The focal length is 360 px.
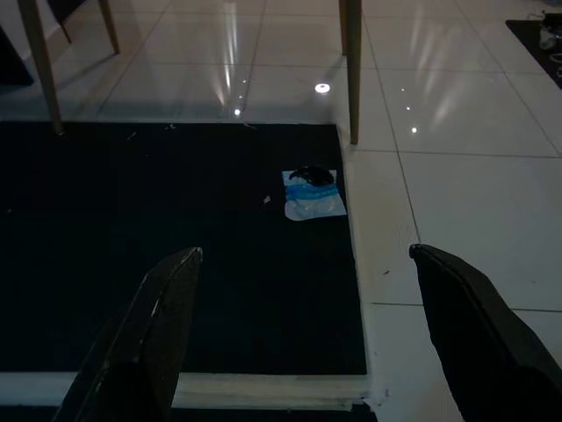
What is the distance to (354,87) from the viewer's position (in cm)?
106.0

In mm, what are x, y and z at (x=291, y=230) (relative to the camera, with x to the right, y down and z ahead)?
(29, 62, 945)

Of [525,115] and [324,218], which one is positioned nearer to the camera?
[324,218]

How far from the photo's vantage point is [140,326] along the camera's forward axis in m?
0.071

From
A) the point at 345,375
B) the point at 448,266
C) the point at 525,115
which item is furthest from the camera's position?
the point at 525,115

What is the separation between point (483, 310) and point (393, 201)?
98.3 cm

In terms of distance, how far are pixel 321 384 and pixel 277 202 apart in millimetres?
483

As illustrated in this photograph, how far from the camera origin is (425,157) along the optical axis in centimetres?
113.7

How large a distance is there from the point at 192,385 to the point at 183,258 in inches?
28.01

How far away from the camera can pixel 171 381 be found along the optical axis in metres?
0.078

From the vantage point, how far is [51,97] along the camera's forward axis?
1.113 meters

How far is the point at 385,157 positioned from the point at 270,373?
73.5 cm

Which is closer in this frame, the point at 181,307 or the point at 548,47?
the point at 181,307

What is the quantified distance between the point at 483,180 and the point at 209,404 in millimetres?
957

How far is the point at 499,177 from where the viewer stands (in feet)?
3.537

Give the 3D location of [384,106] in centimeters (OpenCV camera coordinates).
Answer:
(38.2, -37.1, 132.3)

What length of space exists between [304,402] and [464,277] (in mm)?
698

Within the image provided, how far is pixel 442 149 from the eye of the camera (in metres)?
1.165

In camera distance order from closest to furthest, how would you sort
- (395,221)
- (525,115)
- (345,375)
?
1. (345,375)
2. (395,221)
3. (525,115)

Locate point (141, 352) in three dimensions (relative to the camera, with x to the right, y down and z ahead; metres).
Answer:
(-0.026, 0.027, 0.066)

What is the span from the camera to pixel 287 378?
2.335 ft

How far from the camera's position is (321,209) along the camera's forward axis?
3.236 feet
